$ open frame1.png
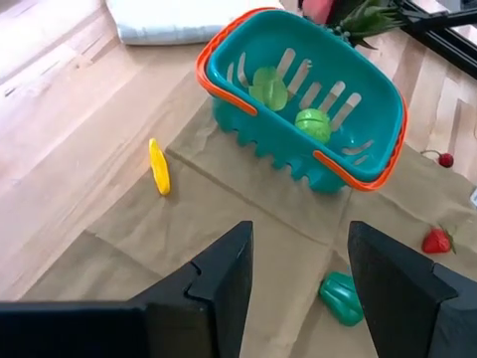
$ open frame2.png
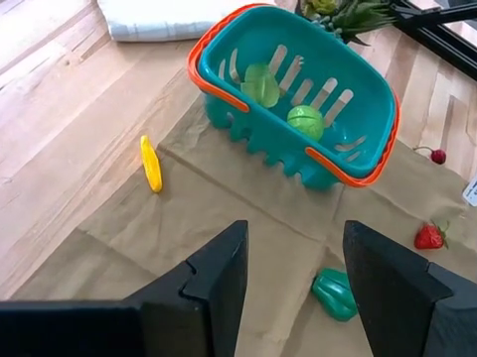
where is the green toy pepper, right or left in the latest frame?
right
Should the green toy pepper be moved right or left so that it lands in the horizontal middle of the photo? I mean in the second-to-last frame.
left
